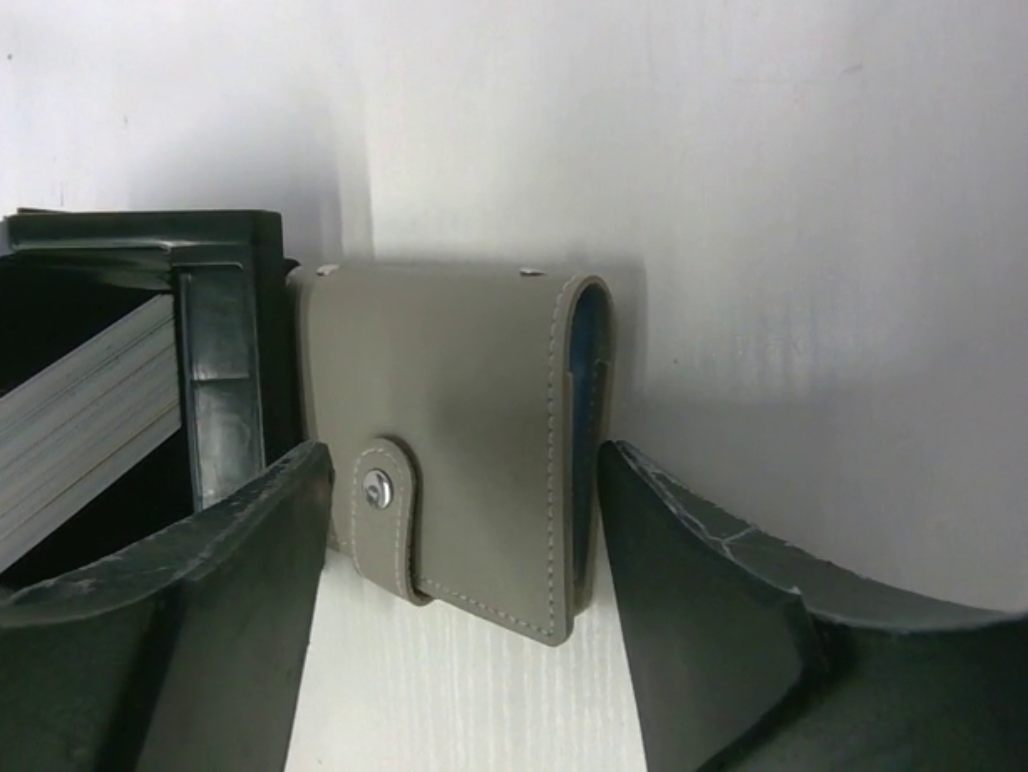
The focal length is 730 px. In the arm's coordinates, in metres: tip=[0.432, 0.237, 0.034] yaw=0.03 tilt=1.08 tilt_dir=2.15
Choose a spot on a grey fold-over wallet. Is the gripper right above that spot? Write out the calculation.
Grey fold-over wallet: pixel (456, 354)
Where the gripper would land: (480, 451)
Offset right in the picture ≈ -0.006 m
Offset up in the picture ≈ 0.020 m
Picture right, in the arm's axes = (cos(yaw), sin(yaw)) = (cos(0.03), sin(0.03)) = (1.000, 0.030)
Picture up, in the arm's axes = (-sin(yaw), cos(yaw)) = (-0.030, 1.000)
Move = offset right × picture right + offset up × picture up = -0.006 × (1.000, 0.030) + 0.020 × (-0.030, 1.000) = (-0.007, 0.020) m
New position = tip + move = (0.432, 0.237) + (-0.007, 0.020) = (0.425, 0.257) m
Distance to move = √((-0.007)² + 0.020²) = 0.021 m
Lined up (within 0.02 m)? 0.021 ≥ 0.02, so no
